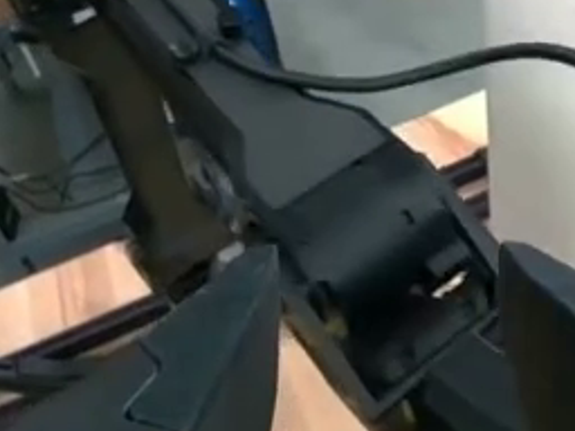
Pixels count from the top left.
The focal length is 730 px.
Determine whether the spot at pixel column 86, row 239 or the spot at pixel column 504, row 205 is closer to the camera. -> The spot at pixel column 504, row 205.
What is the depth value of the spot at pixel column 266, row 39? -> Around 223.7 cm.
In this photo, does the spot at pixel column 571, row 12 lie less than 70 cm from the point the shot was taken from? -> Yes.
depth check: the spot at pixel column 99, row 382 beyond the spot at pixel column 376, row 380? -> No.
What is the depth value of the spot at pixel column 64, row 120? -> Around 233.2 cm.
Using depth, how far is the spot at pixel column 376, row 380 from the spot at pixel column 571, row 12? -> Around 18.0 cm.
